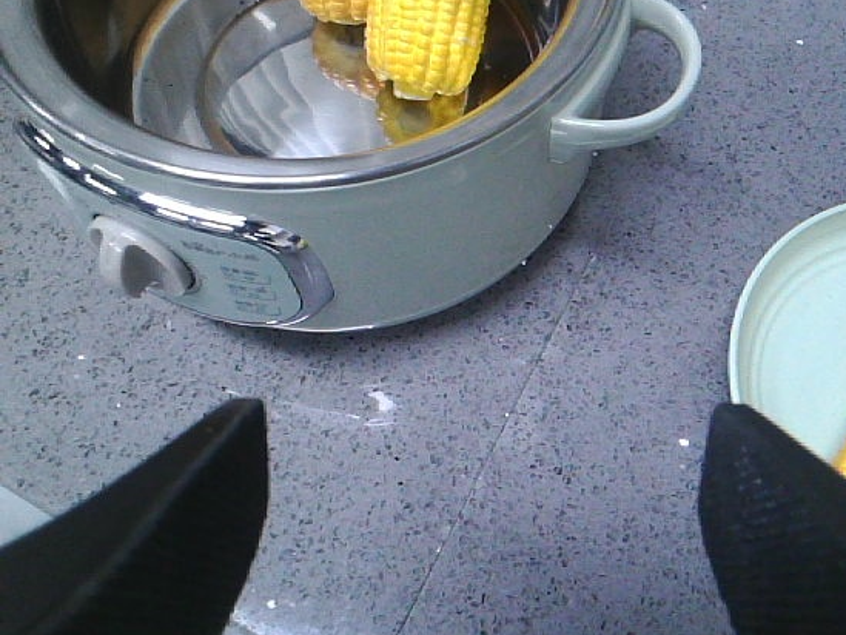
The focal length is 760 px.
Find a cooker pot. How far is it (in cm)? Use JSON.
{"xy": [432, 228], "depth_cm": 27.0}
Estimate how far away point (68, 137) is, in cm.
24.2
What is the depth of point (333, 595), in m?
0.305
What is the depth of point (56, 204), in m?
0.380
